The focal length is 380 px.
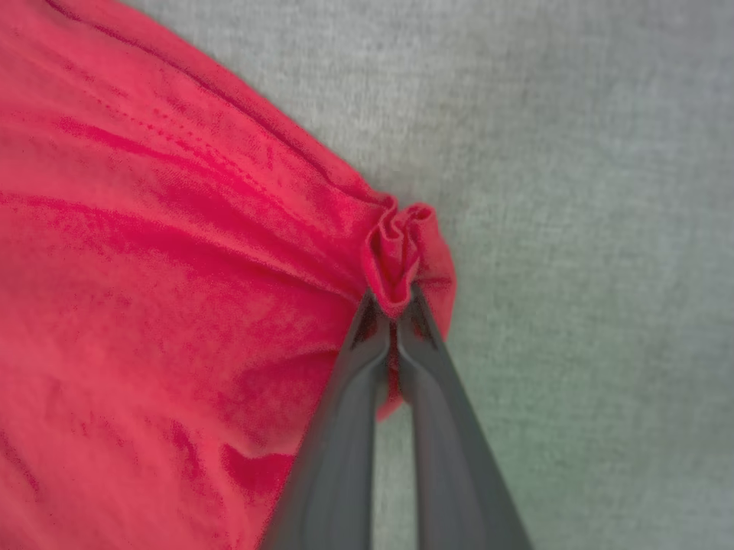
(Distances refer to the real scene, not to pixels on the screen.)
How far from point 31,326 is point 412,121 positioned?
0.395ft

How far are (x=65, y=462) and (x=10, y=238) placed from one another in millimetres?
69

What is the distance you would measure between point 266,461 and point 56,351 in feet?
0.224

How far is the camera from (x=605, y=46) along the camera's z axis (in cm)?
8.4

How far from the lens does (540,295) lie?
0.310 feet

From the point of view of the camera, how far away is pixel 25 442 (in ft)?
0.383

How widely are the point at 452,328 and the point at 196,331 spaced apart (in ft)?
0.228

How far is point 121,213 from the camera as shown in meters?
0.099

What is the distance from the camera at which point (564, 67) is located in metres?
0.086

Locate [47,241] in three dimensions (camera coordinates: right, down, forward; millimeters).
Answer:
(-88, -9, 104)

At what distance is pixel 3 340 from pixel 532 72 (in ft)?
0.532

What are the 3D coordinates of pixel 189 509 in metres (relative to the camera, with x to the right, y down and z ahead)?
(-0.054, 0.072, 0.114)

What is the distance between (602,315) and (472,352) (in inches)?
1.38

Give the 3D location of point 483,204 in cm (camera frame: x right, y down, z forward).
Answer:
(2.9, -1.8, 9.2)

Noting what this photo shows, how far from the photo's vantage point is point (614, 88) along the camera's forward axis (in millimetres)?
85

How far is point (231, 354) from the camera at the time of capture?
0.342 ft

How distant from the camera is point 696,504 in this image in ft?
0.331

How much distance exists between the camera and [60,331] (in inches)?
4.25
